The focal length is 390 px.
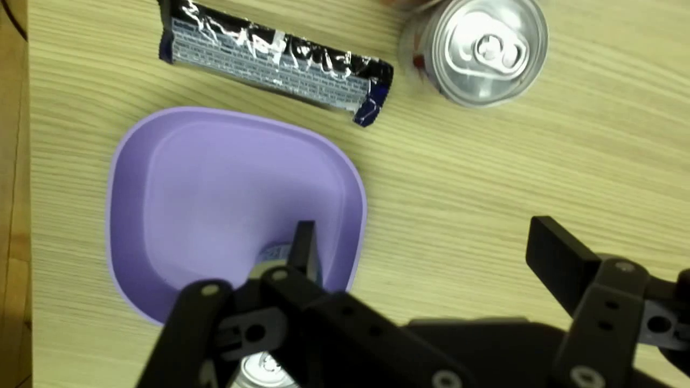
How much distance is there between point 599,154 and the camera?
0.31 m

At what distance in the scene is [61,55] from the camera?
273 mm

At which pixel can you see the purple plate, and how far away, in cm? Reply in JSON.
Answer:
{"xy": [232, 161], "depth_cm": 29.9}

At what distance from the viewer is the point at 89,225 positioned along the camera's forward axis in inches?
12.43

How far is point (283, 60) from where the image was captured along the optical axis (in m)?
0.26

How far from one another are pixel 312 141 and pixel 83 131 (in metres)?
0.17

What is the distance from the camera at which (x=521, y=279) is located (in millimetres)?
344

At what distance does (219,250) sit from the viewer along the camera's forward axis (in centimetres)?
32.3

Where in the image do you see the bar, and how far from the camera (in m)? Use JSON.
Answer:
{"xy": [274, 62], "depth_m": 0.260}

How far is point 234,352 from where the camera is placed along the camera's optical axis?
3.95 inches

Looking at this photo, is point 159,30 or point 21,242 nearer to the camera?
point 159,30

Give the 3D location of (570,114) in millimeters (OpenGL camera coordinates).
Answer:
(167, 57, -297)

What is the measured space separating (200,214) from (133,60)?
0.396ft

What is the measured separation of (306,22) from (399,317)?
25.5 cm

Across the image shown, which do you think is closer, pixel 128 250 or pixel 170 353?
pixel 170 353

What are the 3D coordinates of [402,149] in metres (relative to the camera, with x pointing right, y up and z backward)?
(0.041, 0.031, -0.303)

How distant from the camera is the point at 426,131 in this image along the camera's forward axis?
29.9 cm

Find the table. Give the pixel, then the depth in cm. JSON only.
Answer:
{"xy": [457, 177], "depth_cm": 31.1}

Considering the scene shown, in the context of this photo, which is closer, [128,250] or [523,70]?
[523,70]

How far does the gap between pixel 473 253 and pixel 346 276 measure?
111mm
